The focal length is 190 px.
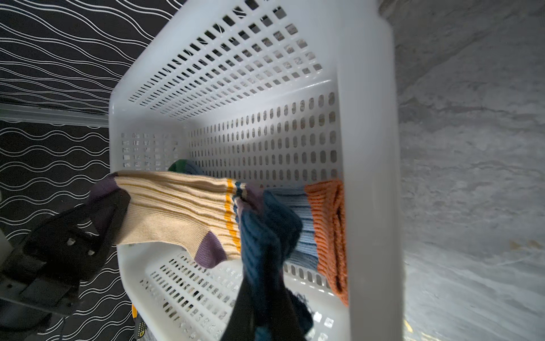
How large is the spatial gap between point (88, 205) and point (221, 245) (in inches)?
7.15

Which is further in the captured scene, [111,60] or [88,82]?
[88,82]

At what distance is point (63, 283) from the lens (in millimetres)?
210

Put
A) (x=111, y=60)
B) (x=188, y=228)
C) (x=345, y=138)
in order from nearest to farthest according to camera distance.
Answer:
(x=345, y=138)
(x=188, y=228)
(x=111, y=60)

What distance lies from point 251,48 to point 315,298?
22.1cm

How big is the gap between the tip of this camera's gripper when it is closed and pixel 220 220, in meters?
0.121

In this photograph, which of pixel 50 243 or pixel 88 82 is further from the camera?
pixel 88 82

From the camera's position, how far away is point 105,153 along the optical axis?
24.43 inches

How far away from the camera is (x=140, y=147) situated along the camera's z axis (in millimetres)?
296

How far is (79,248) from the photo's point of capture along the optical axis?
224 millimetres

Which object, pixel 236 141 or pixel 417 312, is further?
pixel 236 141

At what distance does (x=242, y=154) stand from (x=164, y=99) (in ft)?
0.412

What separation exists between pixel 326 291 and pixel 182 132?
30.1 centimetres

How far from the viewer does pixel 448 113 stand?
12.4 cm

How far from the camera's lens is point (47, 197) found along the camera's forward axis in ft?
1.732

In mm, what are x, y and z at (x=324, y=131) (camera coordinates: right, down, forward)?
(52, -30, 171)

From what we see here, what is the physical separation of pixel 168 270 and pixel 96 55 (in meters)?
0.337

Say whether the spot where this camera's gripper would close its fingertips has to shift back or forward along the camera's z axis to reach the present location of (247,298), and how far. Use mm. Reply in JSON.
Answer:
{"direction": "back", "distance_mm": 24}

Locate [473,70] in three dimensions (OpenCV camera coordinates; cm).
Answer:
(12.7, -5.5, 11.6)

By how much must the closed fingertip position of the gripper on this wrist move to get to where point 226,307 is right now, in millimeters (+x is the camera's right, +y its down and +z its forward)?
(-43, 93, 115)

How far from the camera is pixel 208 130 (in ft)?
0.935

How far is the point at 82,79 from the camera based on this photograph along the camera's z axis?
1.246ft

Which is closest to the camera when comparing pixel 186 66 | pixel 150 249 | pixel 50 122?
pixel 186 66

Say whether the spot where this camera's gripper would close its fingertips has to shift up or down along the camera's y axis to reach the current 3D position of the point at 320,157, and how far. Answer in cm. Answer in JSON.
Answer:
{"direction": "up", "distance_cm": 5.9}

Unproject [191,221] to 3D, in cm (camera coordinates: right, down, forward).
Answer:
(-8.9, 6.0, 22.8)

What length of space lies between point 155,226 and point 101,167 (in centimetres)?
53.6

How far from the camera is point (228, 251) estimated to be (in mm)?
212
